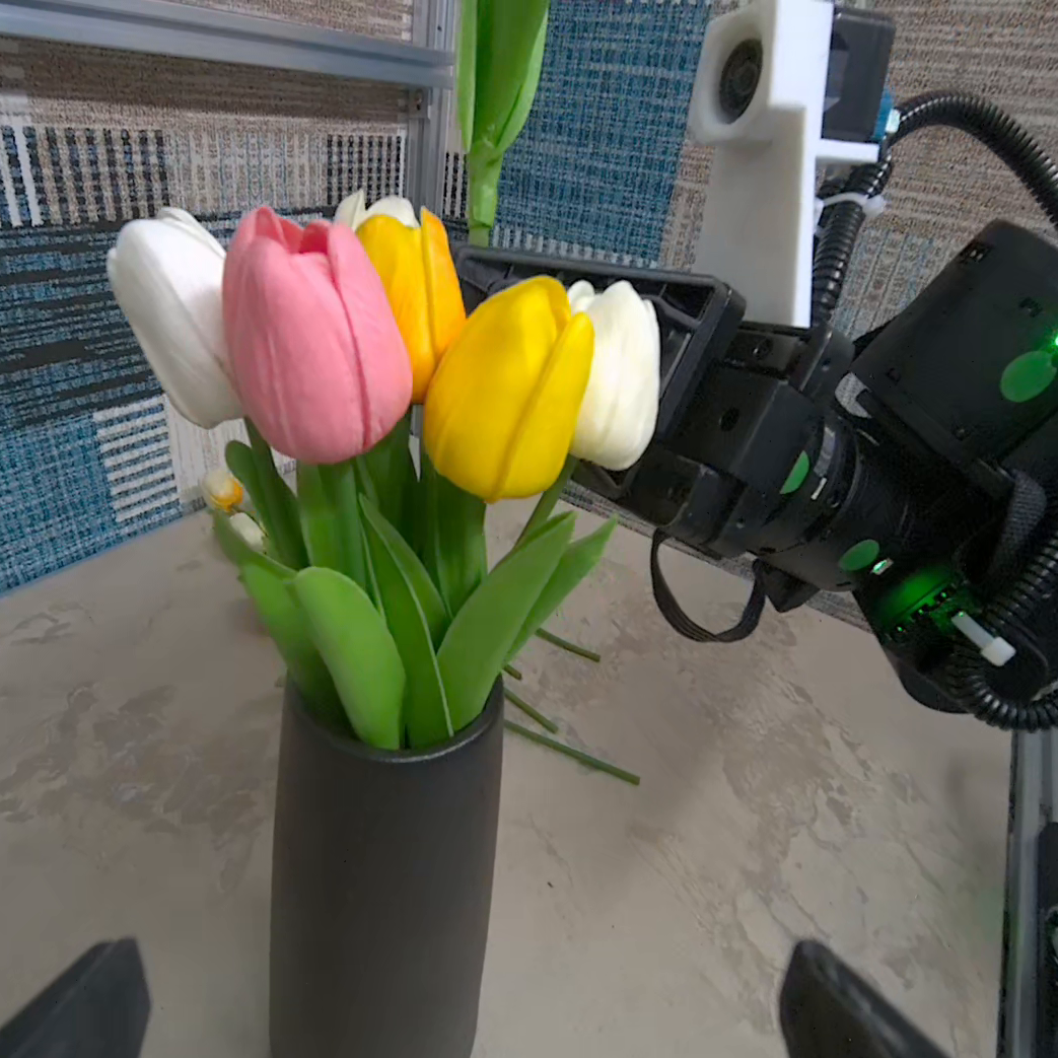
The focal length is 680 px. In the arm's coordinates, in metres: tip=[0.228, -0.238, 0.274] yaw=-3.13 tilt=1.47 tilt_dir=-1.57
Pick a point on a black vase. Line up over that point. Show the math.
Black vase: pixel (384, 895)
Going straight down, the gripper lands: below the picture
Offset right in the picture ≈ -0.013 m
Offset up in the picture ≈ 0.081 m
Picture right, in the arm's axes = (cos(yaw), sin(yaw)) = (cos(-3.13), sin(-3.13)) = (-1.000, -0.012)
Picture up, in the arm's axes = (-sin(yaw), cos(yaw)) = (0.012, -1.000)
Move = offset right * picture right + offset up * picture up = -0.013 * (-1.000, -0.012) + 0.081 * (0.012, -1.000) = (0.014, -0.081) m
Goal = tip + move = (0.228, -0.238) + (0.014, -0.081) = (0.242, -0.319) m
Length of the move = sqrt(0.014^2 + (-0.081)^2) = 0.082 m
Already lined up (within 0.02 m)? 0.082 >= 0.02, so no
